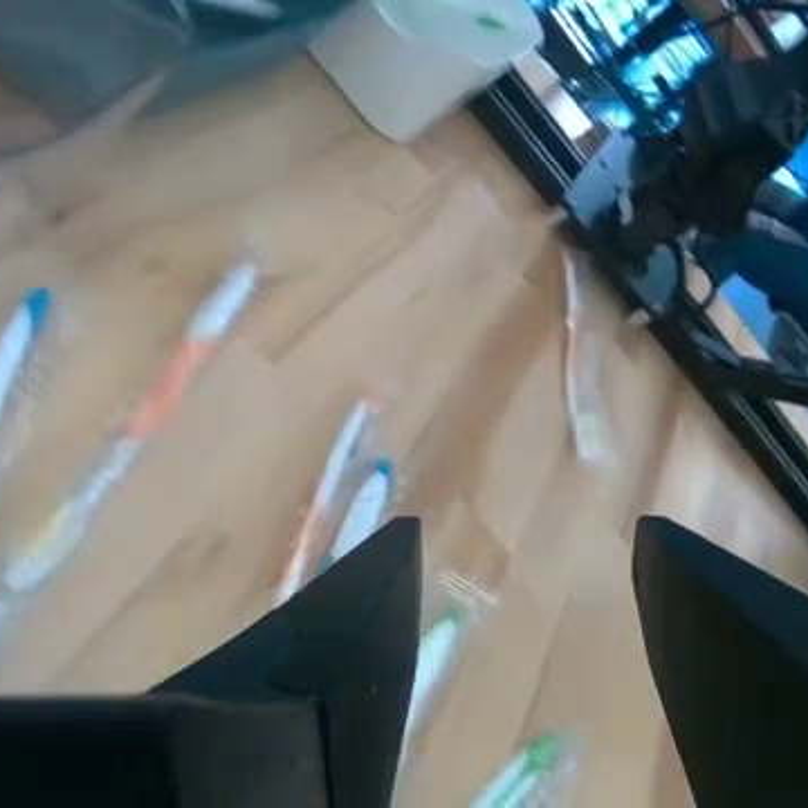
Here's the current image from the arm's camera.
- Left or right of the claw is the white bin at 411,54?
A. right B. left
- B.
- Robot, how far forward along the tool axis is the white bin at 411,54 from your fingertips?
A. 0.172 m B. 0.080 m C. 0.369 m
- C.
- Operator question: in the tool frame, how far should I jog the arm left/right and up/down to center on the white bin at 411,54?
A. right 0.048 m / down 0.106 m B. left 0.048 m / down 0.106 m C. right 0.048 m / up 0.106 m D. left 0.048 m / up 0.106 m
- D.
